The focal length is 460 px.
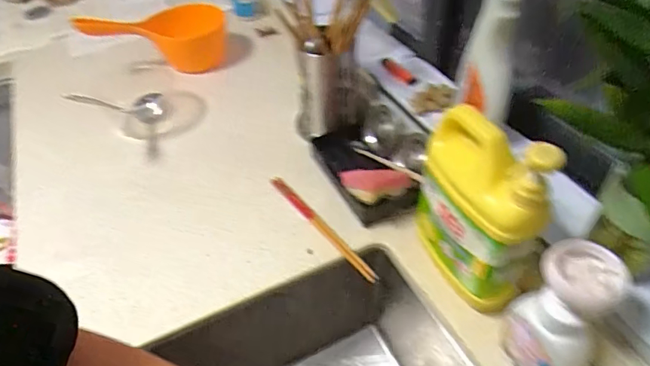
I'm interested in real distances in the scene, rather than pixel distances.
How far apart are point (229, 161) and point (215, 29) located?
367 mm

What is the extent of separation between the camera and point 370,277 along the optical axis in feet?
1.97

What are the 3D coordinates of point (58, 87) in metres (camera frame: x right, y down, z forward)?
(-0.589, -0.210, 1.009)

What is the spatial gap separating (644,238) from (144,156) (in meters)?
0.73

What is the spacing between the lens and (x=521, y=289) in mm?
515

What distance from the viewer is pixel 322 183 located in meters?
0.70

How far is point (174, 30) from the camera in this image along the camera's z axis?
1066 mm

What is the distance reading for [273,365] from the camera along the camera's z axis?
68.3 centimetres

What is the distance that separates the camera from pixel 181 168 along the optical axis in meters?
0.78

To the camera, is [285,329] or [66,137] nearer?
[285,329]

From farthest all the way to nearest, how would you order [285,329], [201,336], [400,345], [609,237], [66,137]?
[66,137], [400,345], [285,329], [201,336], [609,237]

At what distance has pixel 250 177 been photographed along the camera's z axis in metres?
0.76

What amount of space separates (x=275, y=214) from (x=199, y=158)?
0.21 m

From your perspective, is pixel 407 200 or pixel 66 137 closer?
pixel 407 200

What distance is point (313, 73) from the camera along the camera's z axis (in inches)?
28.92

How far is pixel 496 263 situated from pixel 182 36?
2.864ft

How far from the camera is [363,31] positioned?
0.91m

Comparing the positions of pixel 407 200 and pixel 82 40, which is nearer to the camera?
pixel 407 200

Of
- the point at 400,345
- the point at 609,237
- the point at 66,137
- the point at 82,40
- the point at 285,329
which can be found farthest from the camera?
the point at 82,40

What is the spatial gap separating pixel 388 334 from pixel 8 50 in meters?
1.08

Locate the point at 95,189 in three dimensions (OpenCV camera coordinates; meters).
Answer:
(-0.383, 0.011, 0.764)

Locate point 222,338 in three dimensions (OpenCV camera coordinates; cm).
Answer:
(-13.6, 20.5, 60.6)

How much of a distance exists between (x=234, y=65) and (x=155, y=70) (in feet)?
0.55
